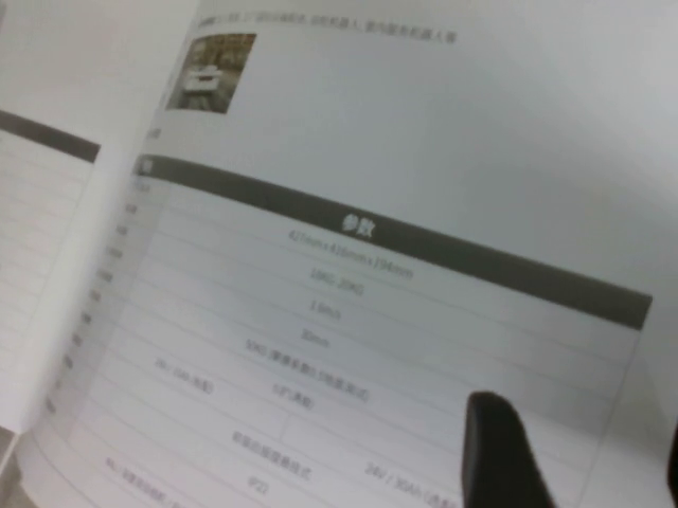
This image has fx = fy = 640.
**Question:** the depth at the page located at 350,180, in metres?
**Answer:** 0.174 metres.

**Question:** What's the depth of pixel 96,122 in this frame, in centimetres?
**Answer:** 24.4 centimetres.

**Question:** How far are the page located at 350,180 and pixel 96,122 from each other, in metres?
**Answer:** 0.122 metres.

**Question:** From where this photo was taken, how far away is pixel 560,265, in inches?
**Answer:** 5.8 inches.

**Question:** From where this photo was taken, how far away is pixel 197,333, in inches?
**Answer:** 7.3 inches.

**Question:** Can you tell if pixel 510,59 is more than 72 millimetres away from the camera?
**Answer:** Yep.

